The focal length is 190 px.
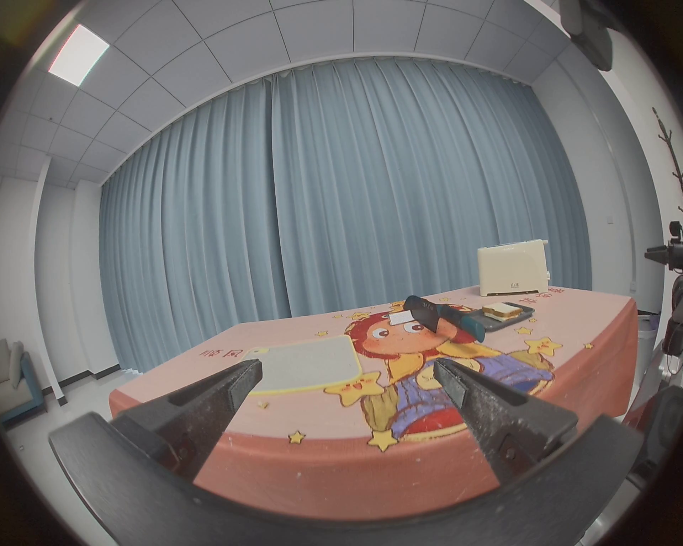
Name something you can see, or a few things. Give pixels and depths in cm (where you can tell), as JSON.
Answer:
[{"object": "grey tray", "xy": [525, 312]}, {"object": "knife", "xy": [435, 316], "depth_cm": 36.2}, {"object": "cream toaster", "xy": [512, 267], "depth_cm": 44.7}, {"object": "grey cutting board", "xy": [305, 363], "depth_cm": 33.1}]

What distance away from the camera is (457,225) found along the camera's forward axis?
1.180 meters

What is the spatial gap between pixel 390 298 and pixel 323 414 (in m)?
1.078

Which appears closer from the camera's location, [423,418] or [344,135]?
[423,418]

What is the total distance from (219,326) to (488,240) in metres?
2.190

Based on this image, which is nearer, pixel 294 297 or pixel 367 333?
pixel 367 333

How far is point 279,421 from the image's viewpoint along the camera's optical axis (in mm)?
186

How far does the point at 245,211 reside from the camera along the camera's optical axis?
4.051ft

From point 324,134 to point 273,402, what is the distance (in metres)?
1.546

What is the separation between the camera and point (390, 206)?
46.79 inches

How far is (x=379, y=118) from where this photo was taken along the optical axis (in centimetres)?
115.9

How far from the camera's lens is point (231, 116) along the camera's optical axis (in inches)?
48.68

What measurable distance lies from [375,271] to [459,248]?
0.641 metres

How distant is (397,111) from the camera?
1.150 metres

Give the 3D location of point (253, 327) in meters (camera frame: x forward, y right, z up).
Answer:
(0.667, -0.341, -0.211)

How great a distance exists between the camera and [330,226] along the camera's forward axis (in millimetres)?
1216

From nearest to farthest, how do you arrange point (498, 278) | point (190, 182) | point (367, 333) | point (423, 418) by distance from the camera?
point (423, 418) → point (367, 333) → point (498, 278) → point (190, 182)

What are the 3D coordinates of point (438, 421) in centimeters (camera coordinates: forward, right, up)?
(14.8, 10.2, -15.6)
